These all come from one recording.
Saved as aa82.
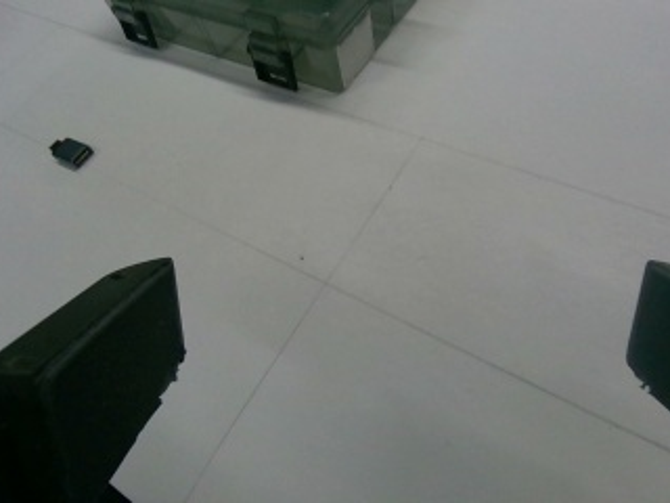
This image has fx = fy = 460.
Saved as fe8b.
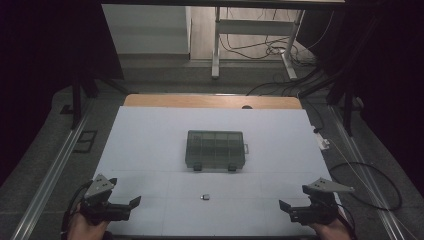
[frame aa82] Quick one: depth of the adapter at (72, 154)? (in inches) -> 10.6
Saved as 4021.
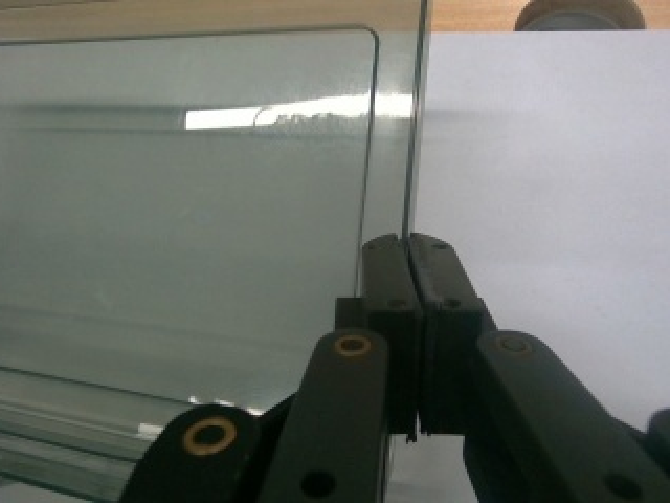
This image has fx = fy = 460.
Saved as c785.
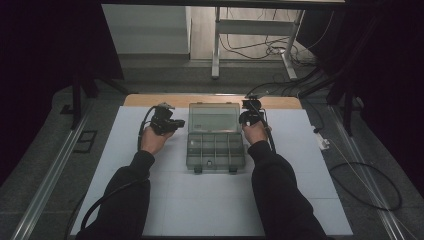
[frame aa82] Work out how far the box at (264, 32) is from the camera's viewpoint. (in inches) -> 9.4
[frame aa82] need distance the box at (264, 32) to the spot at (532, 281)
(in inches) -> 7.2
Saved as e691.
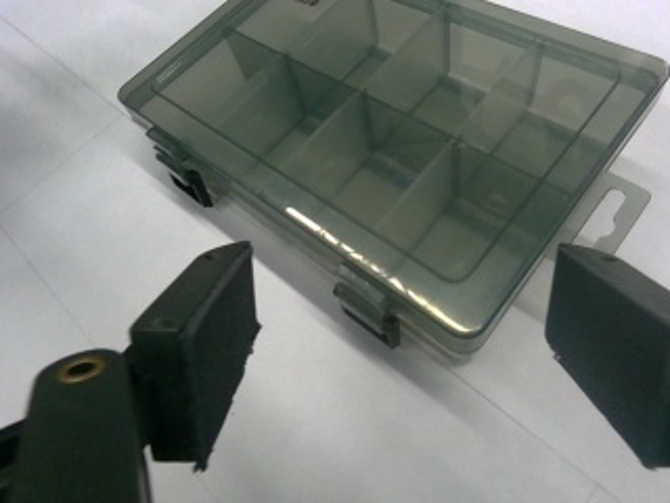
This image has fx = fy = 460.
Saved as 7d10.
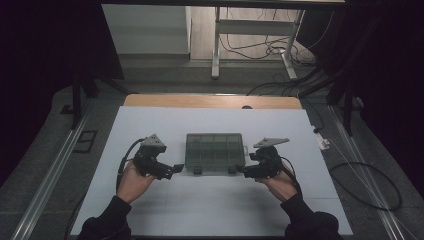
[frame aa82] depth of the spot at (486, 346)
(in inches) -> 7.0
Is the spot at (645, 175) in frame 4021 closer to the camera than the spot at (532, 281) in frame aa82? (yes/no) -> yes
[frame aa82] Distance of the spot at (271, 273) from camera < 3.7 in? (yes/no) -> no
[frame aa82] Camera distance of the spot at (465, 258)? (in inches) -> 7.8
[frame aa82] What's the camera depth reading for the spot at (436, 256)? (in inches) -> 7.9
